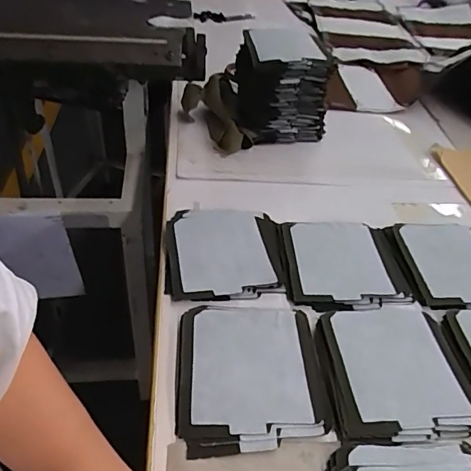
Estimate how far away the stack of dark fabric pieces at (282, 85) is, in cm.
78.4
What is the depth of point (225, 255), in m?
0.555
